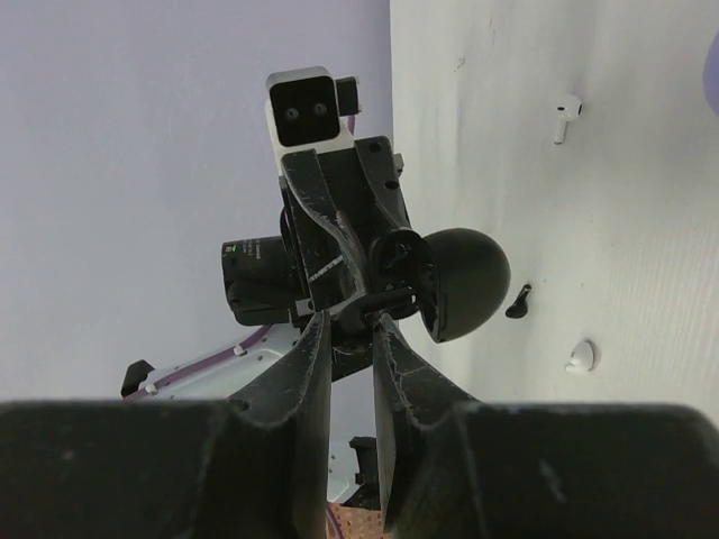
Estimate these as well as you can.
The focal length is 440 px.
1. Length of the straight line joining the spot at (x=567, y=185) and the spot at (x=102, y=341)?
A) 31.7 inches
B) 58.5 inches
A
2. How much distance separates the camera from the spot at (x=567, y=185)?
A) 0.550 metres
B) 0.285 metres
B
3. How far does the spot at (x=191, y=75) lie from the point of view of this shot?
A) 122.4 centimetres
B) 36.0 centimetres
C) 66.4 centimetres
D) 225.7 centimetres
C
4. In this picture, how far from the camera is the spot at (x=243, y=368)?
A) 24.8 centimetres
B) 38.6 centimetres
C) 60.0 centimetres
B
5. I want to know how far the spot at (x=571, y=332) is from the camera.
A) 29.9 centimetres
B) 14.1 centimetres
A
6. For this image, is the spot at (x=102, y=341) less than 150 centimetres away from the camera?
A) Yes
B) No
A
